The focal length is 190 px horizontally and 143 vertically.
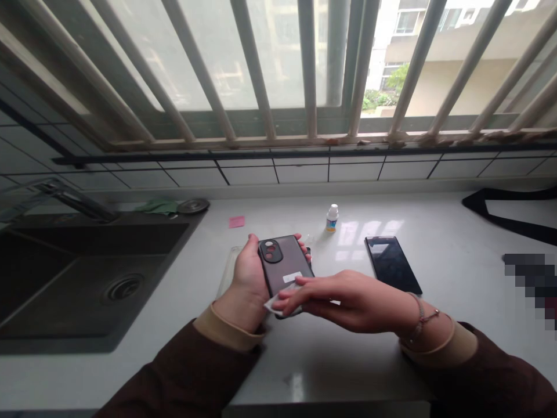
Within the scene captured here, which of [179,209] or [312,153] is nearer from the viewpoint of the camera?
[312,153]

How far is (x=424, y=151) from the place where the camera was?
16.52 inches

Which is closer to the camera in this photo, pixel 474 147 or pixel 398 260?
pixel 398 260

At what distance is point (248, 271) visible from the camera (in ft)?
0.947

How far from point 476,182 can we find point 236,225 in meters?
0.738

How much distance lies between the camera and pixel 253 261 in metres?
0.300

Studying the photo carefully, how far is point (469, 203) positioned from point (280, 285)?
58.3cm

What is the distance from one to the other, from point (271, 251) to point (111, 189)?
0.621 m

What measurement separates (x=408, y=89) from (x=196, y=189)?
0.638 meters

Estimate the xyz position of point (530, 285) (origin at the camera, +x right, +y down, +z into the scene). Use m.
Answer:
(0.474, 0.194, 0.268)

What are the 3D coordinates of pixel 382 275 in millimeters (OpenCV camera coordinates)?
(202, 175, 331)

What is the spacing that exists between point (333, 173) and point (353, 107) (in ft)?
0.675

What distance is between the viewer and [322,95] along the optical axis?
49.0cm

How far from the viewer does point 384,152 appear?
17.24 inches

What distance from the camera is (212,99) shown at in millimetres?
417

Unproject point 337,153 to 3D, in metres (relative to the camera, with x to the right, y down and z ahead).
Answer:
(0.153, -0.191, 0.464)

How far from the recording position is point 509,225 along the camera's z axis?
1.150ft

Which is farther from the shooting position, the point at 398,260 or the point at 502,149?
the point at 502,149

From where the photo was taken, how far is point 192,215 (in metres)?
0.620

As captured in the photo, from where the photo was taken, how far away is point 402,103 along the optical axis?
360mm

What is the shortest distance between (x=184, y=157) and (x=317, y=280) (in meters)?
0.514
